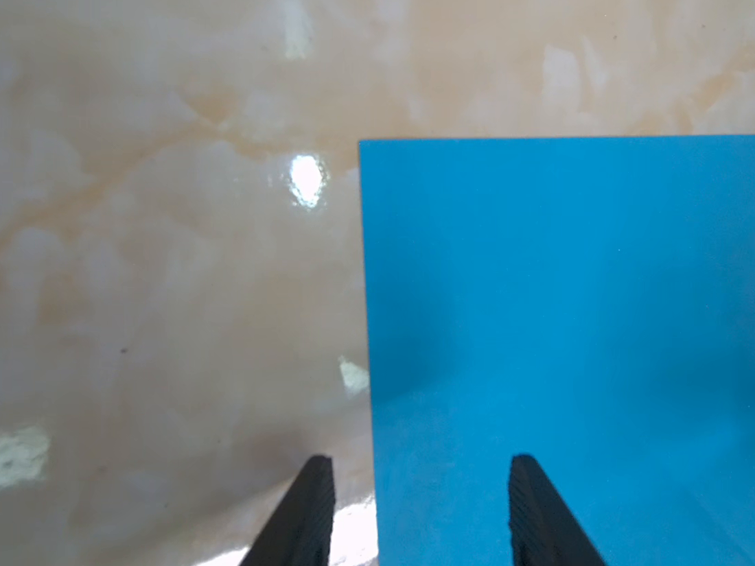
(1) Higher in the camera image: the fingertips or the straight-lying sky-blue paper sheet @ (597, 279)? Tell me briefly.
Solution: In the camera image, the straight-lying sky-blue paper sheet @ (597, 279) appears higher than the fingertips.
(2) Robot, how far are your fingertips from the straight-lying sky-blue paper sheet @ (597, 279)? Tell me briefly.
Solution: The Euclidean distance from the gripper fingertips to the straight-lying sky-blue paper sheet @ (597, 279) is 7.2cm.
